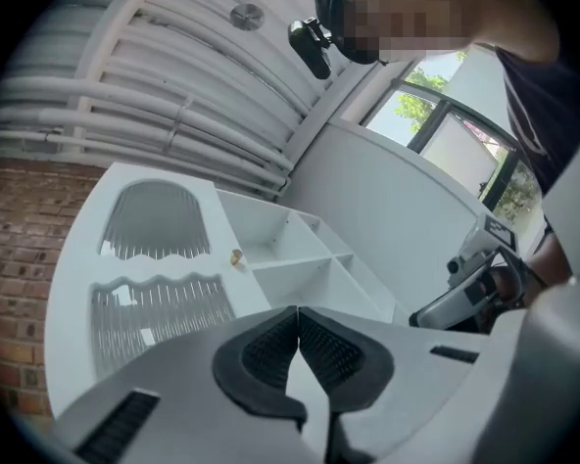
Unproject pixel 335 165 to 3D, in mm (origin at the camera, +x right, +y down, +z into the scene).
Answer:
(410, -609, 1256)

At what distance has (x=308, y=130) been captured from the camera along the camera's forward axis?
4.449 ft

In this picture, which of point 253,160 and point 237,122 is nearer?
point 237,122

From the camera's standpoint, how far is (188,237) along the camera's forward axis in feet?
0.819

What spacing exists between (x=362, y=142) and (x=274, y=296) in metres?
1.361

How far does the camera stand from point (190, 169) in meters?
0.887

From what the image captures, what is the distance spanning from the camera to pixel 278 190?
57.49 inches

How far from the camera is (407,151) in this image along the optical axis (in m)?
0.856

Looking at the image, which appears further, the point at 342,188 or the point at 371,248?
the point at 342,188

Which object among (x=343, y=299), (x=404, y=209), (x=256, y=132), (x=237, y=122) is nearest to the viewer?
(x=343, y=299)

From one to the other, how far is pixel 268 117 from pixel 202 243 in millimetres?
1497

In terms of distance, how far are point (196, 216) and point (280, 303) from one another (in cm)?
44.3

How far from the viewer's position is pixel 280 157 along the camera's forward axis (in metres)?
1.168

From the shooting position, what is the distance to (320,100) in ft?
4.141

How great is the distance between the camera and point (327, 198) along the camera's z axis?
1.279 meters

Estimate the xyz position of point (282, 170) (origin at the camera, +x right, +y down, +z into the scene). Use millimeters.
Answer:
(-81, -650, 1510)

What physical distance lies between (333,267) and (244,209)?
0.426 meters

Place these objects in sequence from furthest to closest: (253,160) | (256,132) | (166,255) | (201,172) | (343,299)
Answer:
1. (253,160)
2. (256,132)
3. (201,172)
4. (343,299)
5. (166,255)

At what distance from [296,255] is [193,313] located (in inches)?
21.65

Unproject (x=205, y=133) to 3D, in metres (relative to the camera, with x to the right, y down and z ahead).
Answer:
(-0.609, -0.704, 0.878)

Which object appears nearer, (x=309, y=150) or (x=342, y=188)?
(x=342, y=188)

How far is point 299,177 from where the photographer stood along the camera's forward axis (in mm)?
1523

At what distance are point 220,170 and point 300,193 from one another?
780 mm
